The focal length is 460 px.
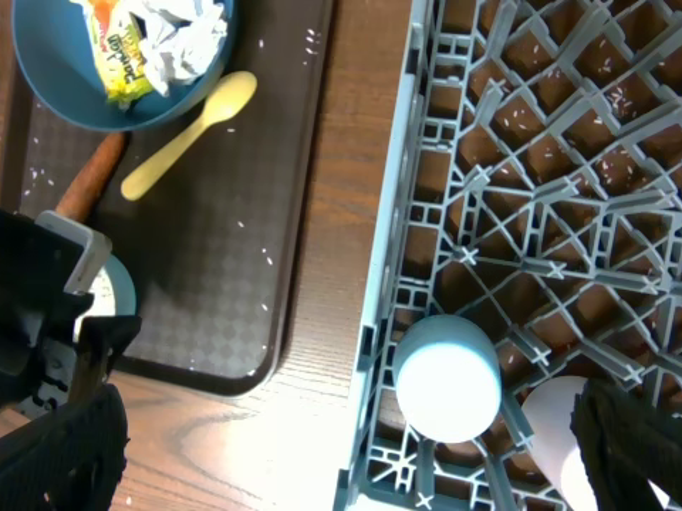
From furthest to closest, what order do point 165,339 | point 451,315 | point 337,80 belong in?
point 165,339 → point 337,80 → point 451,315

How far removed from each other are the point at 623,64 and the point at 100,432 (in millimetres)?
403

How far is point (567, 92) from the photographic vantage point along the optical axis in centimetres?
35.0

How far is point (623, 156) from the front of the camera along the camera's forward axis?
0.343 meters

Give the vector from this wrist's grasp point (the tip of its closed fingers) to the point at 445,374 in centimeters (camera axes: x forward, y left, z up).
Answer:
(15.9, -5.8, -3.1)

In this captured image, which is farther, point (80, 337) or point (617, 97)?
point (617, 97)

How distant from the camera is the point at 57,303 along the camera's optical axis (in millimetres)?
279

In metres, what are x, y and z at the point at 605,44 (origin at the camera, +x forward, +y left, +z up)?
(0.345, -0.201, 0.160)

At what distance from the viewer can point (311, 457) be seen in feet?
1.321

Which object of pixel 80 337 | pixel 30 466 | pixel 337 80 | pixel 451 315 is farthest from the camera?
pixel 337 80

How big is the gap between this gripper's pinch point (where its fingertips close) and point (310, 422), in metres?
0.328

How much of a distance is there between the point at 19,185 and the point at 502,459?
50.2 cm

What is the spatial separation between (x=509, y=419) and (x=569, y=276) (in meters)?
0.118

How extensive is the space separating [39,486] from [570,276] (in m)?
0.353

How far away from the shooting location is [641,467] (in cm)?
7.0

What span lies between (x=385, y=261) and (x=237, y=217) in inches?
6.55

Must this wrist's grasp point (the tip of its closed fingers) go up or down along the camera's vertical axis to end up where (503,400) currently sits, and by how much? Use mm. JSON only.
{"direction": "down", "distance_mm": 74}

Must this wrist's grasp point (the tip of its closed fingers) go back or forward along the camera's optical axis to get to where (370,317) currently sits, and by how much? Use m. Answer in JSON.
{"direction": "forward", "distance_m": 0.195}

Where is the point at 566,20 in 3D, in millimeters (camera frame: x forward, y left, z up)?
(348, -172, 180)

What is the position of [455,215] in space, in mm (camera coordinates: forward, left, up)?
(366, -91, 32)

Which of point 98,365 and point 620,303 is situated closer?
point 98,365

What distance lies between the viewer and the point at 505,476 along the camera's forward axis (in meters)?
0.338

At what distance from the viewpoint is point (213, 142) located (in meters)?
0.410

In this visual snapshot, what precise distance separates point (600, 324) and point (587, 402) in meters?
0.309

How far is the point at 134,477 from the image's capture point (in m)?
0.435

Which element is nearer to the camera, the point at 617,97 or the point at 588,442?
the point at 588,442

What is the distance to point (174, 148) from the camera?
412 mm
